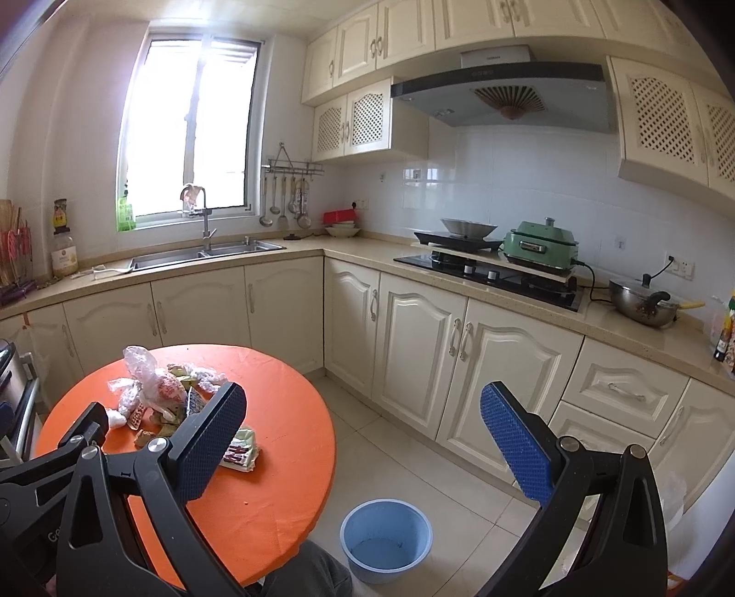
> From the camera, how far is the packet at (240, 453)?
29.7 centimetres
> Estimate the camera's range to the green cooker at (540, 245).
71.3 centimetres
> Is it the case that the blue bin at (386, 539) lies farther from the camera than the surface at (432, 216)? (Y/N)
N
> What's the range from the camera to the surface at (467, 355)?
89.8 centimetres
> how far away is the surface at (192, 465) from the camera in this shot
6.3 centimetres
> For the log: distance between the blue bin at (386, 539) and the packet at (240, 453)?
70.9 centimetres
